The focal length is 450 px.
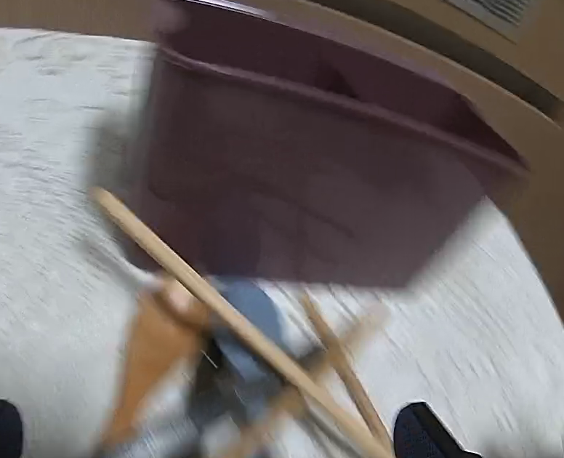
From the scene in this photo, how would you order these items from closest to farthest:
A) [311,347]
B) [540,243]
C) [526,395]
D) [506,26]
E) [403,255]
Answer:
[311,347]
[403,255]
[526,395]
[506,26]
[540,243]

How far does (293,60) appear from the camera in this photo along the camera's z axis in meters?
0.212

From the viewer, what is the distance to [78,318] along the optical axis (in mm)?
166

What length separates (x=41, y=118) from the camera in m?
0.237

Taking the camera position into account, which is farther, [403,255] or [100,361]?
[403,255]

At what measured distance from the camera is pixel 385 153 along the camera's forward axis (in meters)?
0.171

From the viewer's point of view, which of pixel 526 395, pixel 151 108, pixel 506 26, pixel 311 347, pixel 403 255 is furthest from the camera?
pixel 506 26

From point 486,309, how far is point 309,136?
0.207m

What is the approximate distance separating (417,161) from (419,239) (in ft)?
0.179

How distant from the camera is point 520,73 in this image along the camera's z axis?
423mm

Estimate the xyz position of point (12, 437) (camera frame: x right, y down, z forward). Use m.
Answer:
(-0.065, 0.051, 0.087)

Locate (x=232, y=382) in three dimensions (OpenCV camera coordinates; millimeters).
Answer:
(-18, 60, 166)

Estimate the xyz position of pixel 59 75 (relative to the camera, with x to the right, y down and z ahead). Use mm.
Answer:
(-146, -109, 265)

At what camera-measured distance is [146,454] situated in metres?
0.140

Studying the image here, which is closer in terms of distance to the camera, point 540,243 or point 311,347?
point 311,347

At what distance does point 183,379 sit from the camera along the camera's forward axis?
16.8 centimetres

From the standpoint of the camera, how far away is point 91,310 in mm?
171

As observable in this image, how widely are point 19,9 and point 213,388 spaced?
11.73 inches

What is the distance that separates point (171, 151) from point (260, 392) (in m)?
0.095

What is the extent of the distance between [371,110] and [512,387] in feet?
0.668

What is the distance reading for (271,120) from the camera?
0.491 feet

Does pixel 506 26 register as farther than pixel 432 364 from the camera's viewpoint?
Yes

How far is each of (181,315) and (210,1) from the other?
14.2cm
